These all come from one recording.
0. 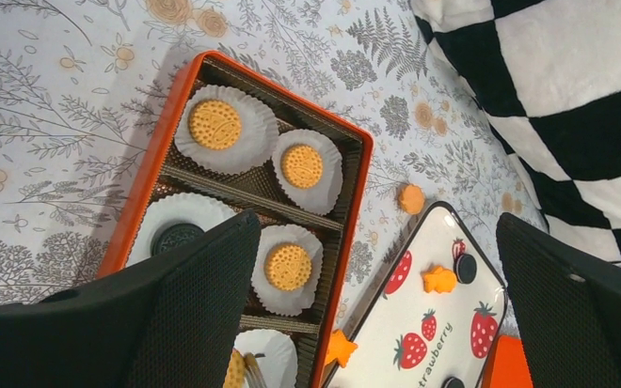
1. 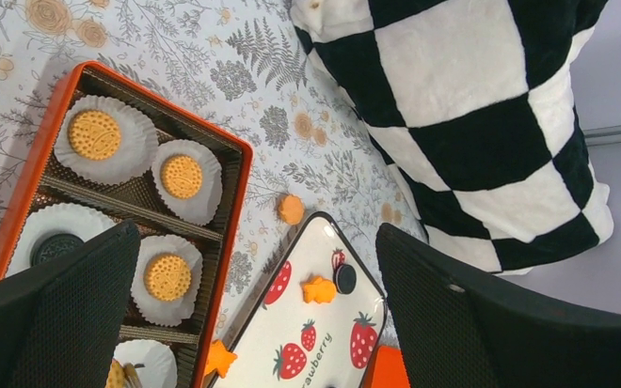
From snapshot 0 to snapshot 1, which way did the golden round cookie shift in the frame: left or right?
left

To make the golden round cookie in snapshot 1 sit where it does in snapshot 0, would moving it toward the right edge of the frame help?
yes

